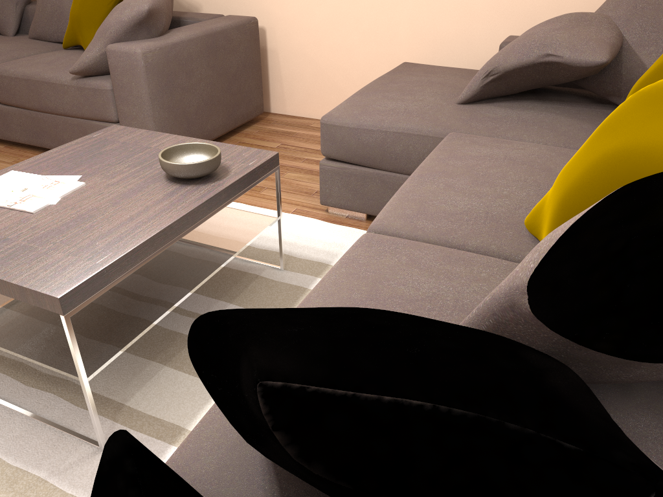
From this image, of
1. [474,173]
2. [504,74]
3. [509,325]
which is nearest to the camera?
[509,325]

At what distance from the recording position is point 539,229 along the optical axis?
1.57 meters

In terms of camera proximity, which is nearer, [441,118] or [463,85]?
[441,118]

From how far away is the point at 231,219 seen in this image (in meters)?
2.42

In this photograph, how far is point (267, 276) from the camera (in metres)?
2.51

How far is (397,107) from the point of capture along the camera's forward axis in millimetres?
2779

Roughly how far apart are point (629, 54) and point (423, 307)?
77.1 inches

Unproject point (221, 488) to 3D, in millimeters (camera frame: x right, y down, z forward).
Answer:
(-185, 403, 962)

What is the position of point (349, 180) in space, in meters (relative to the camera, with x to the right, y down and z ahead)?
(0.09, -0.34, 2.88)

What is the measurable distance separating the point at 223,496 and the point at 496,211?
4.00ft

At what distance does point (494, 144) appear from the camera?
7.71 feet

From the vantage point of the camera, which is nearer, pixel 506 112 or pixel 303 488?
pixel 303 488

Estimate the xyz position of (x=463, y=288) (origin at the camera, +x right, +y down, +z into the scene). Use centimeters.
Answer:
(33, 10, 144)

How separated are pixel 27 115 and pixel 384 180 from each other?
2455 mm

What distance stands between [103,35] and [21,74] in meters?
0.72

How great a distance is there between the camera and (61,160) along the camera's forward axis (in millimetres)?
2222

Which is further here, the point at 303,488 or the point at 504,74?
the point at 504,74

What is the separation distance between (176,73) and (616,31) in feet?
7.71

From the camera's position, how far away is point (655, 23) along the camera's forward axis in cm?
259

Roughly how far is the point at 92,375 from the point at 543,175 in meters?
1.60

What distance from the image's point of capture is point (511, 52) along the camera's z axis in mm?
2566

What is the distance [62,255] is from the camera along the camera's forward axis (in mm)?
1598

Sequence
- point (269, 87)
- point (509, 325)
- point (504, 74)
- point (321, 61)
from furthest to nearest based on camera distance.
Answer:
point (269, 87) → point (321, 61) → point (504, 74) → point (509, 325)
